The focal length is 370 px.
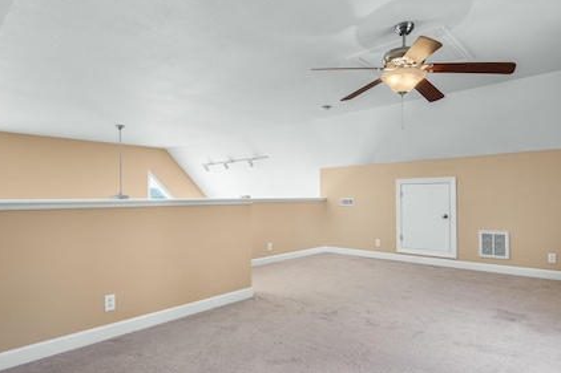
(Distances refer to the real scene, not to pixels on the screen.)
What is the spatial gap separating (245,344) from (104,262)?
1.30 meters

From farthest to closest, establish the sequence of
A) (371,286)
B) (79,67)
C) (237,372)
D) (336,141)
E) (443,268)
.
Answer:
(336,141) > (443,268) > (371,286) > (79,67) > (237,372)

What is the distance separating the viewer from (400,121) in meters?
5.72

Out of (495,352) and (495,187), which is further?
(495,187)

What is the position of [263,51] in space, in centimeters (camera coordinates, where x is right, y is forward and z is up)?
(-15, 349, 126)

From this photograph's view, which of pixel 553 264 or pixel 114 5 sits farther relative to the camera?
pixel 553 264

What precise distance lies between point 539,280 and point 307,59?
13.6 feet

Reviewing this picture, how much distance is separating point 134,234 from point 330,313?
1.97m

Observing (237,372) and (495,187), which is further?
(495,187)

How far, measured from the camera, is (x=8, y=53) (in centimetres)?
349

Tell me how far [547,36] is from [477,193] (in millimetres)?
2767

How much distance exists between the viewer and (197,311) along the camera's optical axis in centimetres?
354

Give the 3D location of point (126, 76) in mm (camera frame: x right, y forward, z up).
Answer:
(-1696, 4139, 1210)

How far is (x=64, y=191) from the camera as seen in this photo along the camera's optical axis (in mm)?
7973

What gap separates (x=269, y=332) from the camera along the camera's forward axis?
306cm

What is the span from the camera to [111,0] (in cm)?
258

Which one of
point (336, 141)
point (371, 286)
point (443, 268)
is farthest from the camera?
point (336, 141)

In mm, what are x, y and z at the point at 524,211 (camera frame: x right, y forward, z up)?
(3407, 5076, -362)

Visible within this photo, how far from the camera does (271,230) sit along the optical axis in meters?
6.47

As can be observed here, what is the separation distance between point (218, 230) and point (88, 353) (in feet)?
5.20

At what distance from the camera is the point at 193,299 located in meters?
3.54

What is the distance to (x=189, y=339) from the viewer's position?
9.54 ft

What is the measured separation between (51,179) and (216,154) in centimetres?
353
